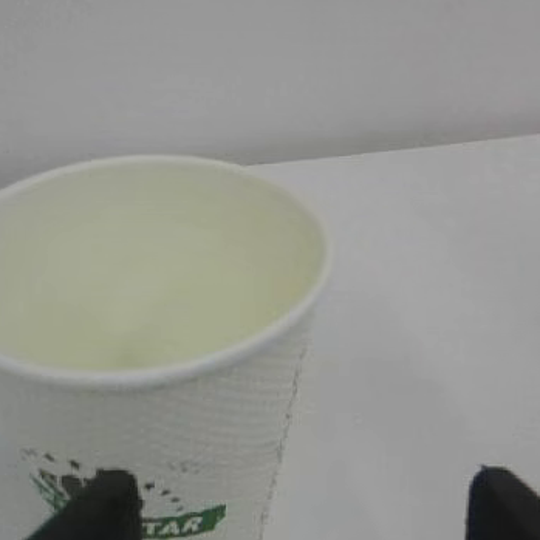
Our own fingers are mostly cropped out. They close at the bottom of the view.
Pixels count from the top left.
measured fingertip distance to the paper cup near (36,290) (centimeters) ... 12
